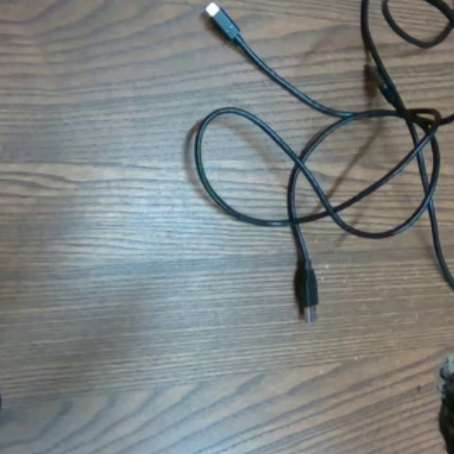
[request] whats the distance to the small plug at pixel (227,25) from the gripper fingers
A: 608 mm B: 434 mm C: 309 mm D: 852 mm
[reply] C
